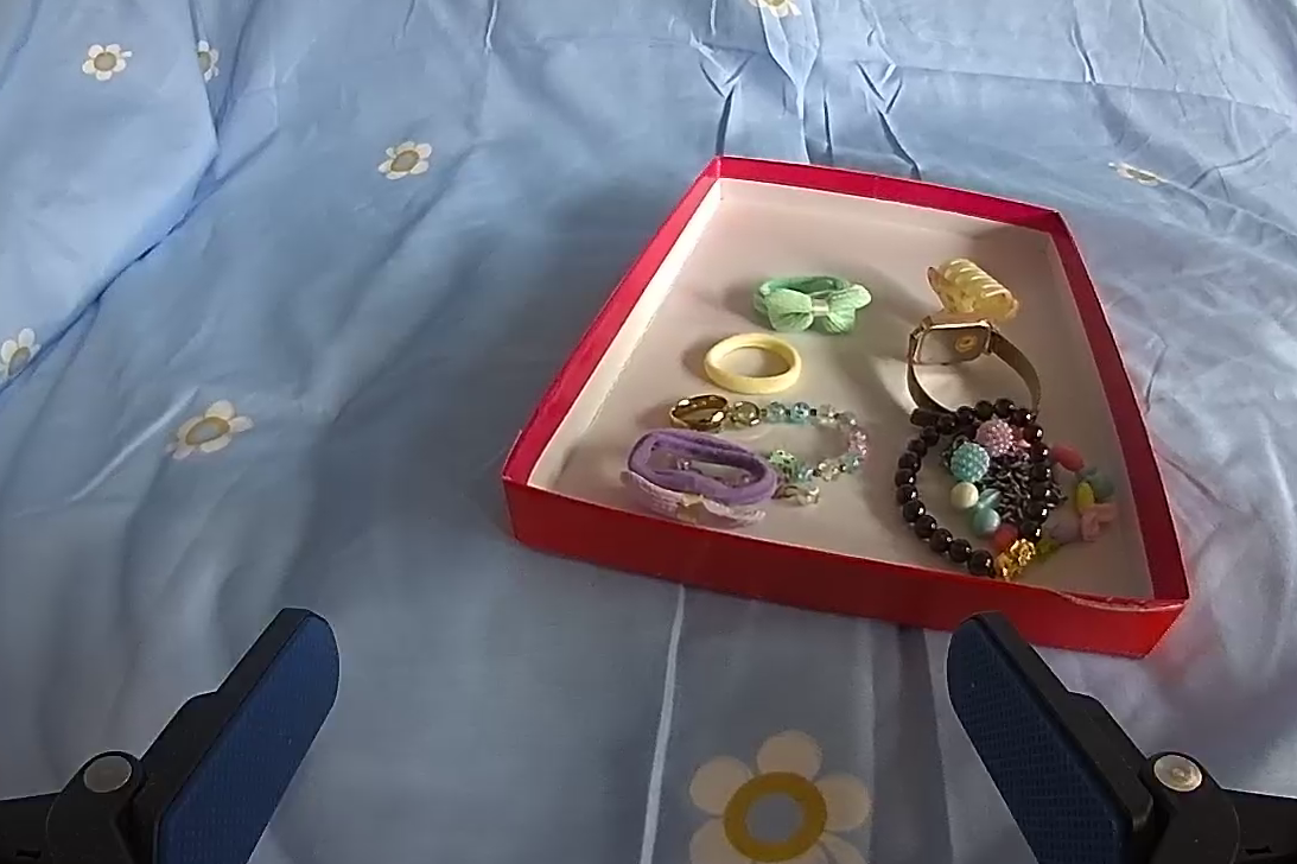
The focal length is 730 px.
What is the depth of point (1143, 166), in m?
0.456
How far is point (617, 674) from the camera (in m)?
0.198
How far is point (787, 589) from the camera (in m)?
0.202
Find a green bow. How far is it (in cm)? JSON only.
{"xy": [792, 305], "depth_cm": 30.7}
